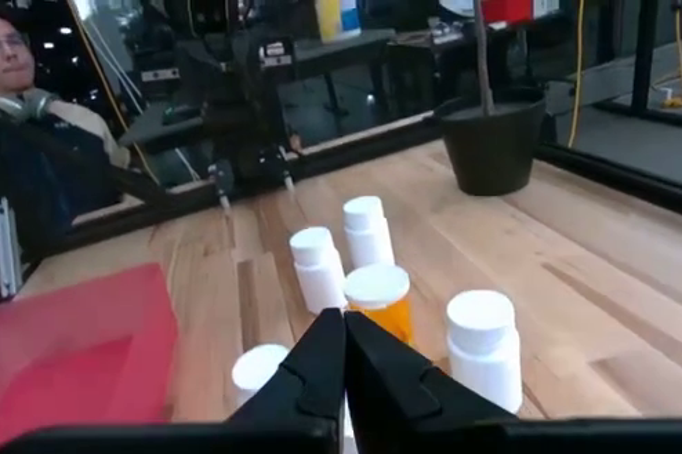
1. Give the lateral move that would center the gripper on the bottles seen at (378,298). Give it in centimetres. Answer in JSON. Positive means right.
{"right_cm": 3.6}
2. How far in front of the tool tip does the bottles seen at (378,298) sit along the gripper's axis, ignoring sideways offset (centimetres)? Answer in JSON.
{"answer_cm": 16.6}
